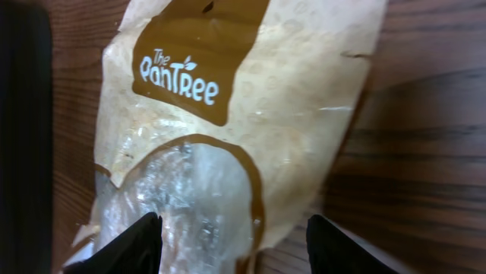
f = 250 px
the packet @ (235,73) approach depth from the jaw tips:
29mm
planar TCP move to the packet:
left by 2mm / up by 53mm
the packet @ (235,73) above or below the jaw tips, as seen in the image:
above
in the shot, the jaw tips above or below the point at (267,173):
below
